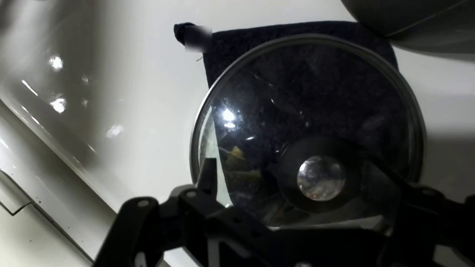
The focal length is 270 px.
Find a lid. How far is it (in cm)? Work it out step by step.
Position in the image: (310, 103)
Endpoints: (192, 134), (423, 124)
Size in pixels = √((423 − 192)² + (134 − 124)²) = 231 px
Actual size ≈ 18.7 cm
Distance = focal length × actual size ÷ size in pixels = 270 × 18.7 ÷ 231 = 21.9 cm
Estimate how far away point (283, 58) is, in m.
0.210
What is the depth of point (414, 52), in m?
0.225
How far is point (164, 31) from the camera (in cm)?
21.7
